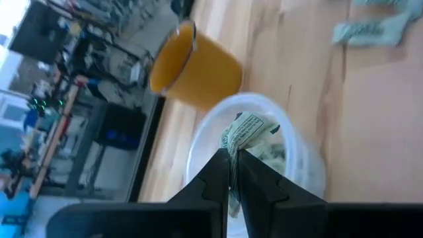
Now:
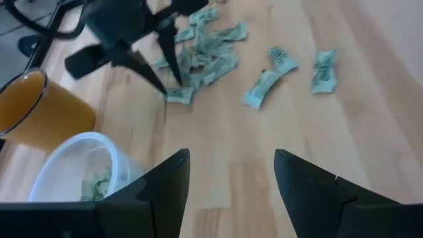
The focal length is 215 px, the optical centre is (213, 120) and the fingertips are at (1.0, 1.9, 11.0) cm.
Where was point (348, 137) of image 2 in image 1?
out of view
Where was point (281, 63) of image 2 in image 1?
out of view
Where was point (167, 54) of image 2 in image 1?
out of view
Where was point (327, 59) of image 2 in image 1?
out of view
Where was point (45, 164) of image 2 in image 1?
[202, 124]
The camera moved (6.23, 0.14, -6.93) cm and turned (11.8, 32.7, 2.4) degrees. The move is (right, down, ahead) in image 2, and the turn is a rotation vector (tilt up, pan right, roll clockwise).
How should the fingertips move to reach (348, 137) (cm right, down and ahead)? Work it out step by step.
Same point in image 1: out of view, so can't triangulate
Depth by eye ≈ 21.9 cm
Right of the camera ≈ 13.9 cm
Down from the camera ≈ 1.7 cm
From the fingertips = (right, down, depth) − fingertips = (13.9, 1.7, 21.9) − (1.0, 1.9, 11.0) = (12.9, -0.2, 10.9) cm
Is that point where the fingertips would close? no
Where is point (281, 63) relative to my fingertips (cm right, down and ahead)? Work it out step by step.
Same point in image 1: out of view, so can't triangulate
Depth by eye ≈ 27.7 cm
Right of the camera ≈ 8.8 cm
Down from the camera ≈ -7.5 cm
From the fingertips = (right, down, depth) − fingertips = (8.8, -7.5, 27.7) − (1.0, 1.9, 11.0) = (7.8, -9.4, 16.7) cm
Is that point where the fingertips would close? no
